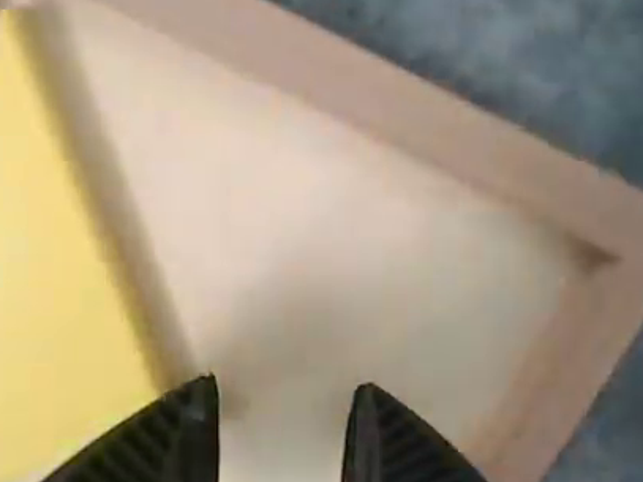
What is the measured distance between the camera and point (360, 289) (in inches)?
4.84

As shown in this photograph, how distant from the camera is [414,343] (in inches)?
4.92

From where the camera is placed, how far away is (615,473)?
135mm

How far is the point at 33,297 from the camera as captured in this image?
0.384ft

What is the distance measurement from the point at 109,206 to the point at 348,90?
0.044 meters

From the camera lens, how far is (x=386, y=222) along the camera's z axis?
11.9cm

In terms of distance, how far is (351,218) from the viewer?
119mm

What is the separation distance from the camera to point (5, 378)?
0.120 m

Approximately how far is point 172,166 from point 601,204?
0.067 meters

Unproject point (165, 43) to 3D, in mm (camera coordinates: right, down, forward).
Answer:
(-24, -31, 111)

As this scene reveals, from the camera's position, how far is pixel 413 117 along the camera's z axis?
0.109 meters

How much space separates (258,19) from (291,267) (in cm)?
4.1

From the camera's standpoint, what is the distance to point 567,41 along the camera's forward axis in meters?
0.115

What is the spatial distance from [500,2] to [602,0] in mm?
15

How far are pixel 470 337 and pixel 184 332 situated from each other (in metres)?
0.049

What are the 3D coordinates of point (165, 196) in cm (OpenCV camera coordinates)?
(-2.6, -0.7, 11.9)

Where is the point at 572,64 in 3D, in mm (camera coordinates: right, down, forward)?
(38, -27, 115)

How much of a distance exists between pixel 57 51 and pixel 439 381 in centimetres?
8.4
